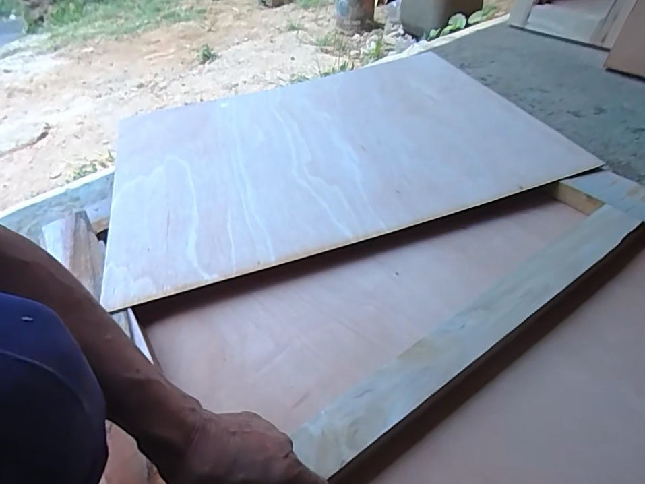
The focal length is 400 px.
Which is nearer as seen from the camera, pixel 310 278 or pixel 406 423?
pixel 406 423

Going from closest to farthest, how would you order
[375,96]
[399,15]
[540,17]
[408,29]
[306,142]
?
[306,142] → [375,96] → [540,17] → [408,29] → [399,15]

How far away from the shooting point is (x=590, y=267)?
1.570 ft

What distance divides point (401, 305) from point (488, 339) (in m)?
0.109

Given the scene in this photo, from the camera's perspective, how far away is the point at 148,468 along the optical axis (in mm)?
360

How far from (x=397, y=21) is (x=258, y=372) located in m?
1.939

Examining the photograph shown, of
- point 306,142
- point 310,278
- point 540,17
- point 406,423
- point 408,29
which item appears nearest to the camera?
point 406,423

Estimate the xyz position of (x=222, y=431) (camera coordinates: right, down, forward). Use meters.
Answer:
(-0.074, 0.139, 0.297)

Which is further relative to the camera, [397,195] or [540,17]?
[540,17]

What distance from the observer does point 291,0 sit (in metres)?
2.286

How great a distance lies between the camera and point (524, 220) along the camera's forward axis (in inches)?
22.60

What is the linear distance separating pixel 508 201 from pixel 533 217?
0.041 m

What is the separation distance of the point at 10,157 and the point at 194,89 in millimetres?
613

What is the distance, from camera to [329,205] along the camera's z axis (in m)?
0.600

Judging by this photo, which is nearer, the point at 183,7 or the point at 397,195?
the point at 397,195

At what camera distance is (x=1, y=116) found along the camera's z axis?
1.601 m

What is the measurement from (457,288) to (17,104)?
6.385 feet

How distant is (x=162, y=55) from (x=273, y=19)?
2.062 ft

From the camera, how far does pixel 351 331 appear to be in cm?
47.9

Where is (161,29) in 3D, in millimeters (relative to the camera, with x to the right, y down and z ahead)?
(-874, -1153, 2184)

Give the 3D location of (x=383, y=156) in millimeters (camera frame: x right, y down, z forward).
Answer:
(102, -143, 671)

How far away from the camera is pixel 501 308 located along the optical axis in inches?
17.48

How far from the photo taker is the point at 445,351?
413mm
